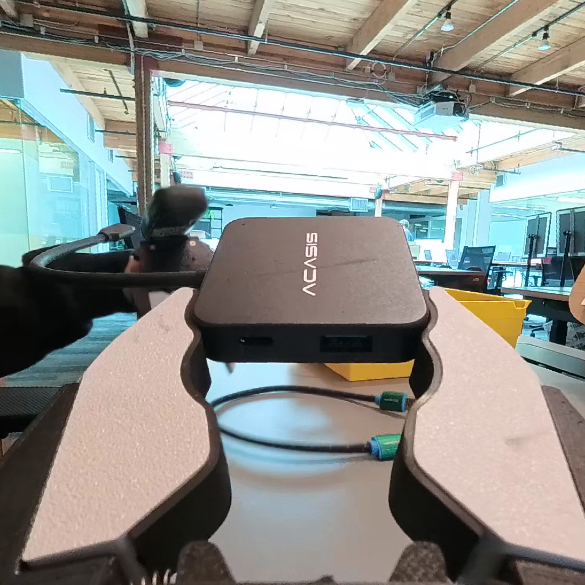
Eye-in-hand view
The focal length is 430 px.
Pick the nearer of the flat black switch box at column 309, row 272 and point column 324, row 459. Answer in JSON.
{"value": "flat black switch box at column 309, row 272"}
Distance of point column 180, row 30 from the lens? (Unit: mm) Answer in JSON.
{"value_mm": 5125}
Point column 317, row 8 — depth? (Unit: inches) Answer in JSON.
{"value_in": 186.6}
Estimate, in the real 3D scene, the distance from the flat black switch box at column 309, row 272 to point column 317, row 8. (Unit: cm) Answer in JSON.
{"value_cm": 548.2}
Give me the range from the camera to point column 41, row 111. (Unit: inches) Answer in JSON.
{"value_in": 205.2}
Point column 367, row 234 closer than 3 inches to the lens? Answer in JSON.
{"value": false}
